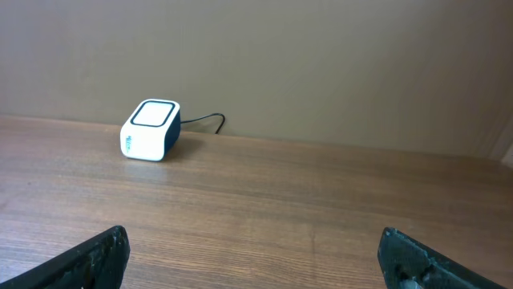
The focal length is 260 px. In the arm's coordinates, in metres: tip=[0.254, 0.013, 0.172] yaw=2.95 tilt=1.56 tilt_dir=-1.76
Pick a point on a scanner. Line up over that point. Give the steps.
Scanner: at (150, 129)
Spot straight below the gripper: below the picture
Offset right in the picture: about -0.191 m
Offset up in the picture: about 0.386 m
Picture right, in the arm's axes = (cos(yaw), sin(yaw)) = (cos(2.95), sin(2.95)) = (-0.982, 0.190)
Picture up, in the arm's axes = (-sin(yaw), cos(yaw)) = (-0.190, -0.982)
Move = offset right * picture right + offset up * picture up = -0.191 * (-0.982, 0.190) + 0.386 * (-0.190, -0.982) = (0.114, -0.415) m
Goal = tip + move = (0.254, 0.013) + (0.114, -0.415) = (0.368, -0.402) m
Length of the move = sqrt(0.114^2 + (-0.415)^2) = 0.430 m
Lined up before the move (within 0.02 m)? 0.430 >= 0.02, so no
